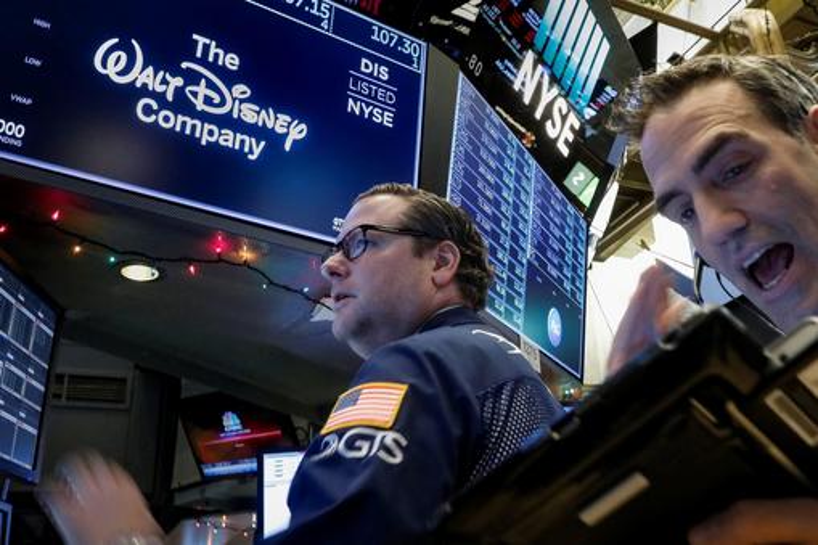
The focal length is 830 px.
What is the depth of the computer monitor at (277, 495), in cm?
331.8
